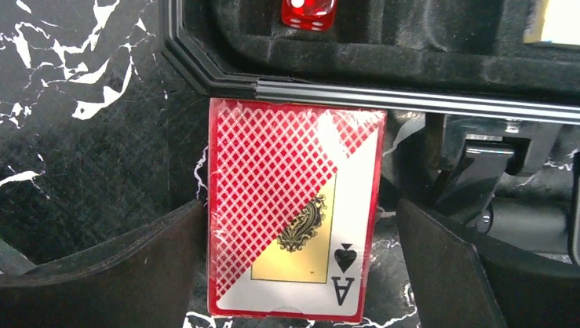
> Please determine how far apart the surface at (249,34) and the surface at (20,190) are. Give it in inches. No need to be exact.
About 5 inches apart.
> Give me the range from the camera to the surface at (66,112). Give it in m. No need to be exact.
Depth: 0.15 metres.
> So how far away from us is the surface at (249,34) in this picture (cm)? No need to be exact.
It's roughly 10 centimetres from the lens.
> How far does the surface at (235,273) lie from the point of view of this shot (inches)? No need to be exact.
Close to 5 inches.
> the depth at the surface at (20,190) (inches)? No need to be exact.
Its depth is about 6 inches.
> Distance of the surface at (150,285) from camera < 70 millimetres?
Nope.
